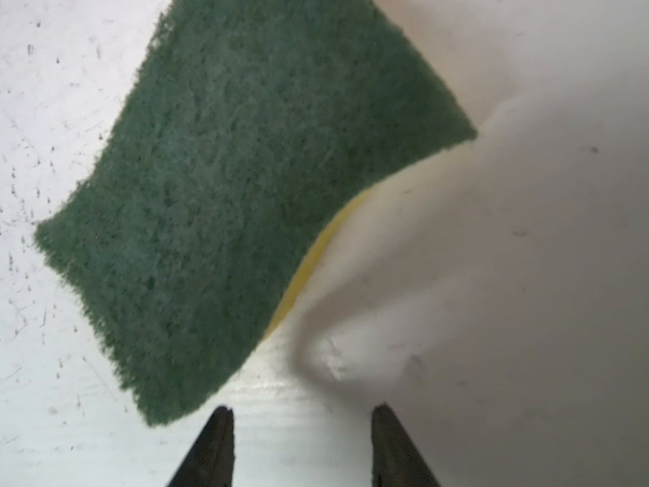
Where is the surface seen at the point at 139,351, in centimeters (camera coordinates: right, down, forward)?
(-5.1, 2.8, 10.6)

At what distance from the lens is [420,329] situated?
0.332 feet

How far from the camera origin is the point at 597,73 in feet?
0.268

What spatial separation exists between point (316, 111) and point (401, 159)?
0.020m

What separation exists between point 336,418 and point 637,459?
68mm

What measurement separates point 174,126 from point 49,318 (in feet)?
0.339

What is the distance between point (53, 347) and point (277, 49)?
139mm

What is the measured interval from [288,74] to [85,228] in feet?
0.235

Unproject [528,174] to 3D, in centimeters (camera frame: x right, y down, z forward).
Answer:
(4.6, -1.5, 8.9)

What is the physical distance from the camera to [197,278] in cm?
9.5

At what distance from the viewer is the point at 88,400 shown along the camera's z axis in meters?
0.144

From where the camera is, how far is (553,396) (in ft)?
0.310

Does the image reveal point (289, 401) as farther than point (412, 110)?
Yes

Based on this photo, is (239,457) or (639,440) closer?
(639,440)

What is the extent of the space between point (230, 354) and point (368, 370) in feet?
0.124

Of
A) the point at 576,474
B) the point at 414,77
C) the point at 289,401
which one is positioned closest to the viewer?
the point at 414,77

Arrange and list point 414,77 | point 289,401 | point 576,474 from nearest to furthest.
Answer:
1. point 414,77
2. point 576,474
3. point 289,401

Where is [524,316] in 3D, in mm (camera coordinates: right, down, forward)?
(46, 15, 94)

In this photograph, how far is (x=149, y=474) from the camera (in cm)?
13.9

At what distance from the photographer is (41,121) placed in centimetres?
13.4

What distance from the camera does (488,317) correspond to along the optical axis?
9.6cm

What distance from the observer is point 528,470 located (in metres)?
0.099
